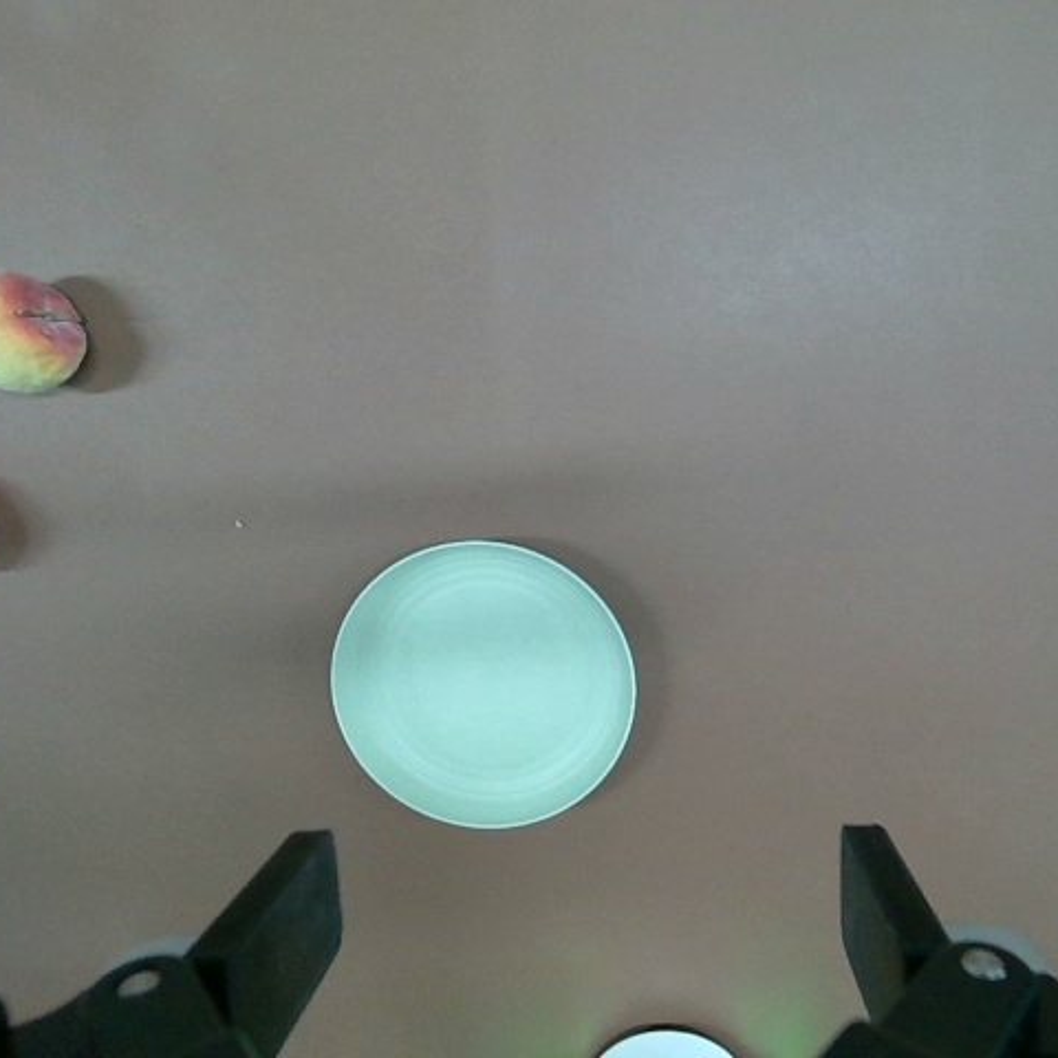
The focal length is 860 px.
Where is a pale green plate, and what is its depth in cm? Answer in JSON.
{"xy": [481, 684], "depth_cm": 63.9}
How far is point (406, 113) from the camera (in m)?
0.56
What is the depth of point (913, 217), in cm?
57.4
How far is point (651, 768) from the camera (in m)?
0.66
